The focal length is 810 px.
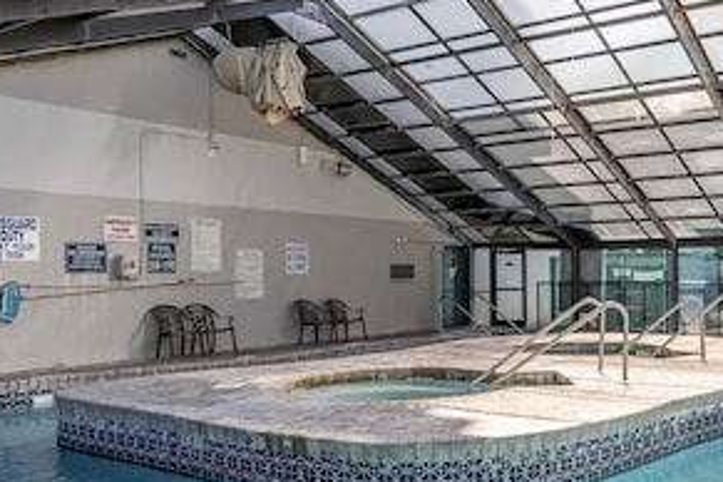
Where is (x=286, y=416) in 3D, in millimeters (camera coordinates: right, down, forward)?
(-514, 1298, 6194)

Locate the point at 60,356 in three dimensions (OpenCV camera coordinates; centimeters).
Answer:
(-370, 149, 1132)

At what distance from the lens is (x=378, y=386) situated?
28.8ft

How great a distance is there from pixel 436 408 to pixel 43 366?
6657 mm

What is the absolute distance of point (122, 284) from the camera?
11.9 metres

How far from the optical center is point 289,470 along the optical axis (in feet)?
18.1

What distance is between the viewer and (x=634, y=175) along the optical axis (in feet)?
41.6

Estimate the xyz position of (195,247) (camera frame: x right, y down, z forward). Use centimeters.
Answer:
(-234, 11, 1271)

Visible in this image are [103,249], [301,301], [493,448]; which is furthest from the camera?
[301,301]

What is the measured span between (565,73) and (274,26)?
14.7 feet

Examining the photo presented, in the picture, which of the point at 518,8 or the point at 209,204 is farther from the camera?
the point at 209,204

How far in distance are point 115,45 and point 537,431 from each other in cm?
897

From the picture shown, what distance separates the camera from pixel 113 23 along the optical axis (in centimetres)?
1052

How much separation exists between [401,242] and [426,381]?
7.02 meters

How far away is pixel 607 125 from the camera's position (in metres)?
11.7

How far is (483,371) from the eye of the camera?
821 cm

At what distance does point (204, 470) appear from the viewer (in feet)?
20.1

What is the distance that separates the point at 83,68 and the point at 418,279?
7039 millimetres

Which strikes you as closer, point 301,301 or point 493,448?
point 493,448

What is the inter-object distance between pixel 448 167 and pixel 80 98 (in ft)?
19.3

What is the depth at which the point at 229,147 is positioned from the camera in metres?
13.2

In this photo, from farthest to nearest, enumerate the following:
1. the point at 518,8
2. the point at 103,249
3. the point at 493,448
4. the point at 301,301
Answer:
the point at 301,301
the point at 103,249
the point at 518,8
the point at 493,448
